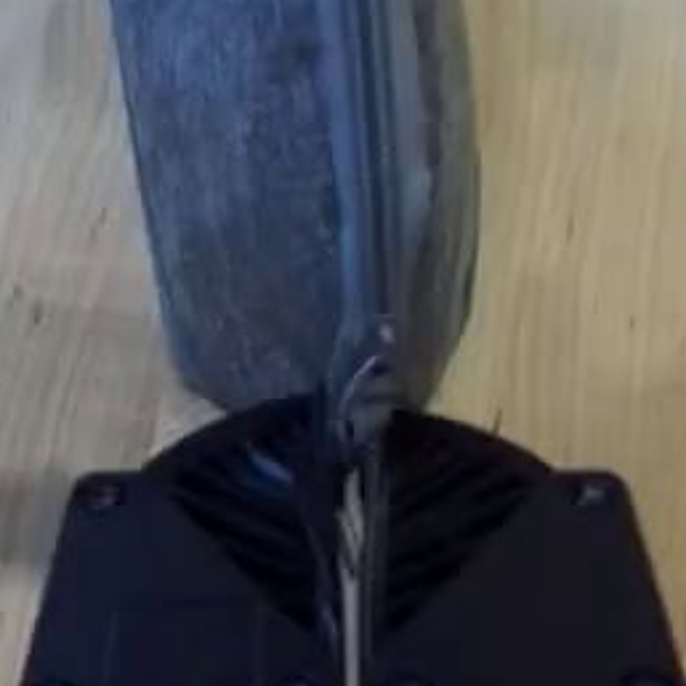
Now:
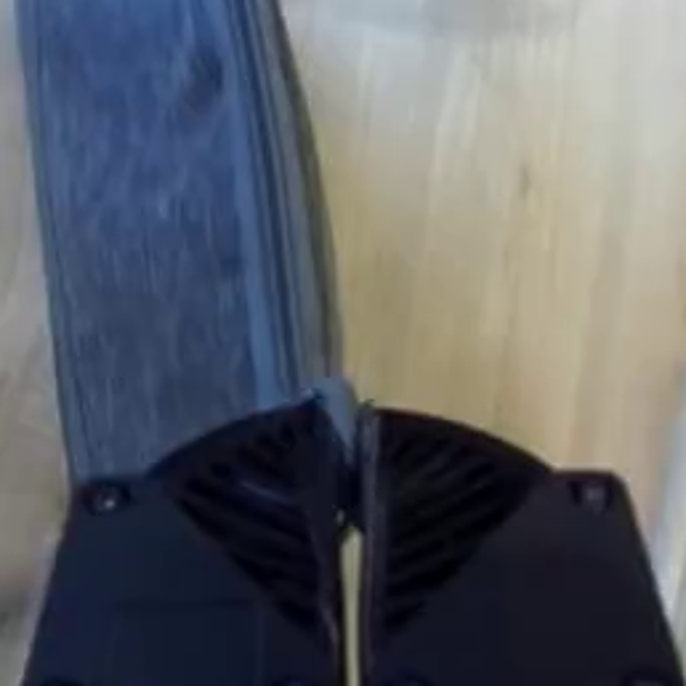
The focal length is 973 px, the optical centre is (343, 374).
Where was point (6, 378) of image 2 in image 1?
[106, 216]
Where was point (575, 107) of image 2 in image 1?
out of view
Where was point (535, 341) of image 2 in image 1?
out of view
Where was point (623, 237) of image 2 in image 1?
out of view
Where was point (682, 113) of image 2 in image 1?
out of view
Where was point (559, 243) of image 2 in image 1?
out of view
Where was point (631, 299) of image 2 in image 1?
out of view
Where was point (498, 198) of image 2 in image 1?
out of view
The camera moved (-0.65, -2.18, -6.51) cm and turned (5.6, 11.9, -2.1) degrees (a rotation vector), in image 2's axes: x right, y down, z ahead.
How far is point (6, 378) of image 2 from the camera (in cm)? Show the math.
Same point in image 1: (106, 216)
Lens distortion: small
Corrected for the turn = (106, 216) rotated by (-5.6, -11.9, 2.1) degrees = (-114, 291)
Parallax in x = -114 - 6 = -120 px
Pixels from centre = -114 - 343 = -457 px
Depth = (focal length * move right - pixels from centre * move ahead) / parallax = (973 * (-0.65) - (-457) * (-6.51)) / (-120) = (-632.45 - 2975.07) / (-120) = -3607.52 / (-120) = 30.1 cm
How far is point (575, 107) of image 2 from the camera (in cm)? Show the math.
Same point in image 1: out of view, so can't triangulate
Depth by eye ≈ 39.3 cm
